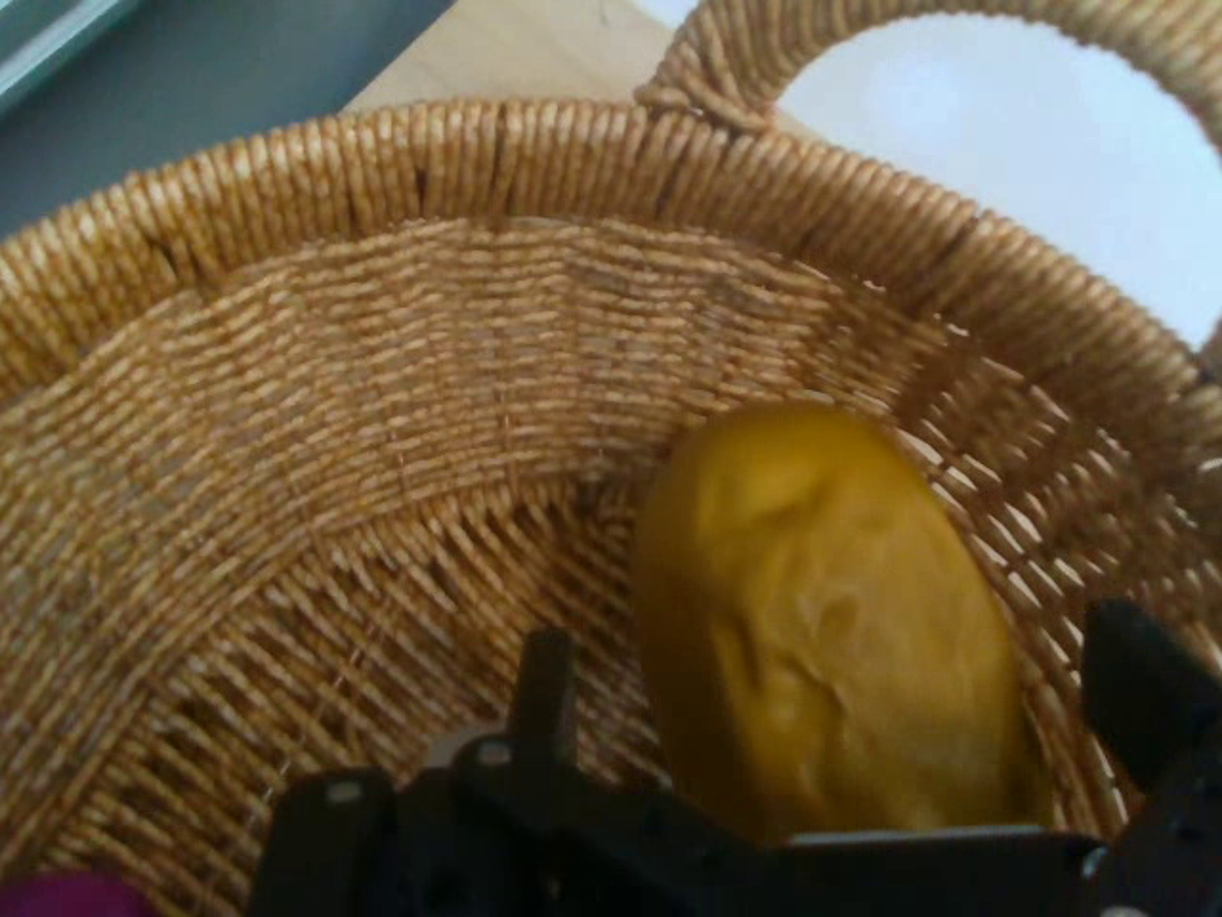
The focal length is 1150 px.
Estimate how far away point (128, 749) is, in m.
0.208
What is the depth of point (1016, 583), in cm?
22.2
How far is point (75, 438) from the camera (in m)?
0.188
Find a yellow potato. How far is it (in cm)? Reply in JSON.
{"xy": [829, 658], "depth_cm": 17.3}
